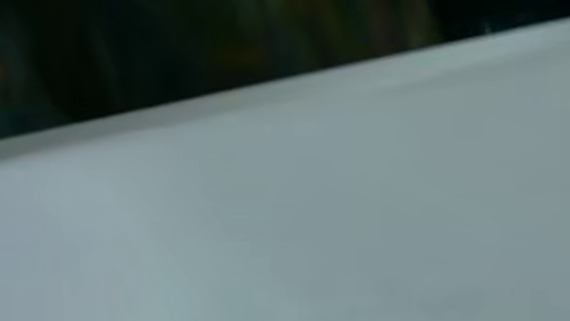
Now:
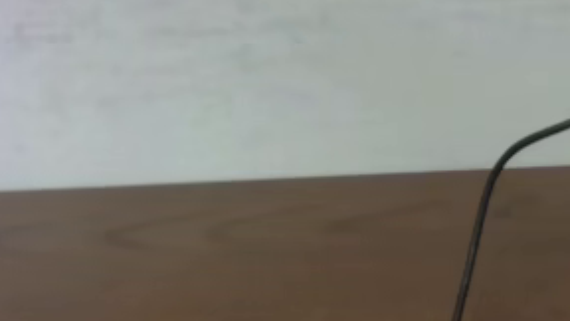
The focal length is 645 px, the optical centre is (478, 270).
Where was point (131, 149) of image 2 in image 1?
out of view
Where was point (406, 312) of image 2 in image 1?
out of view
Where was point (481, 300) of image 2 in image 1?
out of view
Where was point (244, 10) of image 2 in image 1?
[398, 303]
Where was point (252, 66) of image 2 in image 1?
out of view
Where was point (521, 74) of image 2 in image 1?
out of view
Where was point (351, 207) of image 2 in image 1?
out of view
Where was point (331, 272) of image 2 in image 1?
out of view
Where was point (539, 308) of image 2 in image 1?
out of view
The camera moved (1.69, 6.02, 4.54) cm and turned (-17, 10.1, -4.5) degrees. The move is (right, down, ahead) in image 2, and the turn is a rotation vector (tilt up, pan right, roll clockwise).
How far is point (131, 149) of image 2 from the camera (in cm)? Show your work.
In image 1: out of view, so can't triangulate
Depth ≈ 61.6 cm
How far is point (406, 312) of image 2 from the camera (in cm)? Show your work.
In image 1: out of view, so can't triangulate
Depth ≈ 42.7 cm
